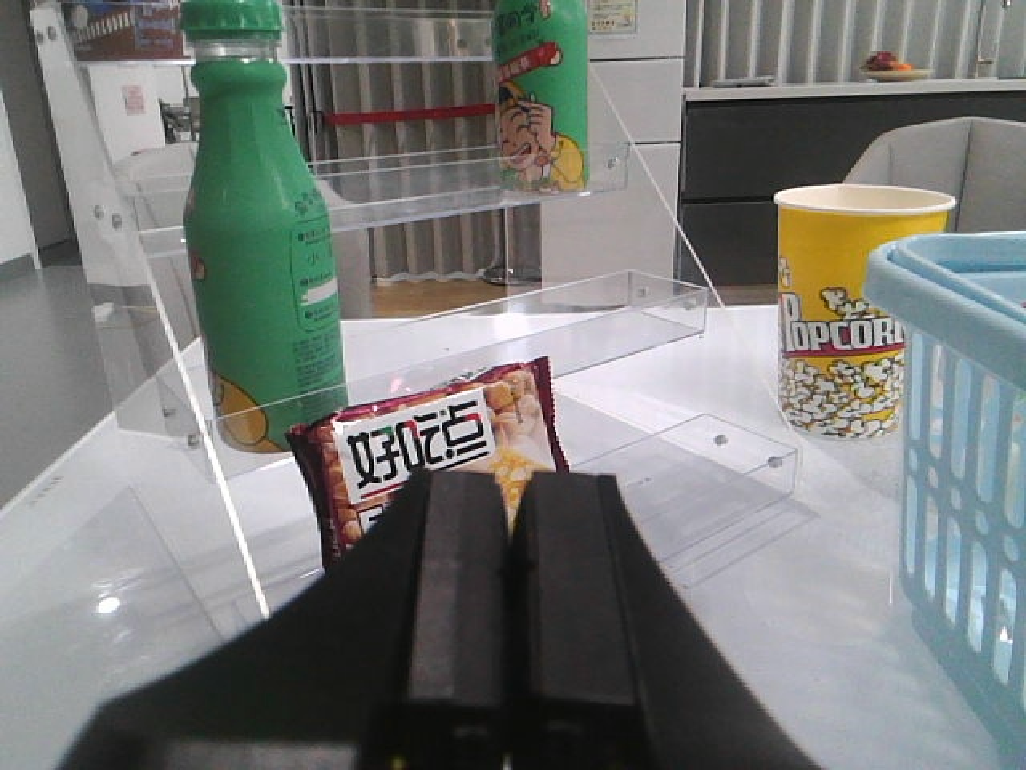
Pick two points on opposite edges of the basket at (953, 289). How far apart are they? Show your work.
Real size ~ 20.3 cm
Edge pixels: (945, 235), (945, 664)
Size in the image = 664 - 235 = 429 px
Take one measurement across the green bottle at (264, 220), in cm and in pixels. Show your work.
Real size ~ 6.3 cm
Edge pixels: (185, 232), (326, 212)
Size in the image = sqrt((326 - 185)**2 + (232 - 212)**2) = 142 px
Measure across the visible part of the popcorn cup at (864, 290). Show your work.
Real size ~ 19.6 cm
Edge pixels: (864, 185), (864, 437)
Size in the image = 437 - 185 = 252 px
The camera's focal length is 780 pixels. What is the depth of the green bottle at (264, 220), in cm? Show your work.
Distance = focal length * real size / size in the image = 780 * 6.3 / 142 = 34.6 cm
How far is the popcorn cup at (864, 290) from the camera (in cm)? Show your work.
Distance = focal length * real size / size in the image = 780 * 19.6 / 252 = 60.7 cm
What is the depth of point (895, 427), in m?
0.60
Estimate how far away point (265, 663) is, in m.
0.07
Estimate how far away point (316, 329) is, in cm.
37.5
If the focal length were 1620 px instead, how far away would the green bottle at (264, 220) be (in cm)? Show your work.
Distance = focal length * real size / size in the image = 1620 * 6.3 / 142 = 71.9 cm
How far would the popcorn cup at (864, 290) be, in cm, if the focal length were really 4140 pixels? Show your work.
Distance = focal length * real size / size in the image = 4140 * 19.6 / 252 = 322.0 cm
